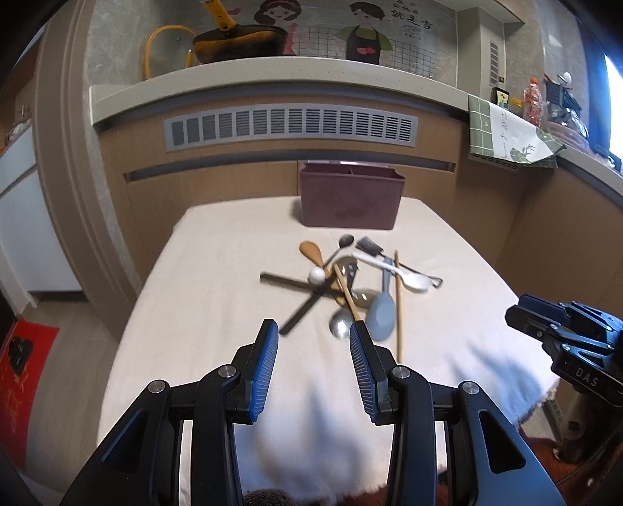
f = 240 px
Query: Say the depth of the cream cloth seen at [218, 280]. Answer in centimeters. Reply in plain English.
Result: Relative to the camera, the cream cloth seen at [218, 280] sits at a depth of 31.6 cm.
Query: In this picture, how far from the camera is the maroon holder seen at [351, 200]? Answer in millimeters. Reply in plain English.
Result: The maroon holder seen at [351, 200] is at a depth of 404 mm.
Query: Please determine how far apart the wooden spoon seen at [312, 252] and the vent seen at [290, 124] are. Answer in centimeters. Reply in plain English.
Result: The Euclidean distance from the wooden spoon seen at [312, 252] to the vent seen at [290, 124] measures 29.6 cm.
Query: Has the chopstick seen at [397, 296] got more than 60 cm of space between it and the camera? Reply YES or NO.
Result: NO
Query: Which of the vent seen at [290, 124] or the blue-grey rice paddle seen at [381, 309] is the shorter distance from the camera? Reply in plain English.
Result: Of the vent seen at [290, 124] and the blue-grey rice paddle seen at [381, 309], the one in front from the camera's view is the blue-grey rice paddle.
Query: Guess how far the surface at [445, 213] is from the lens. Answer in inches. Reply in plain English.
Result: The surface at [445, 213] is at a depth of 25.1 in.
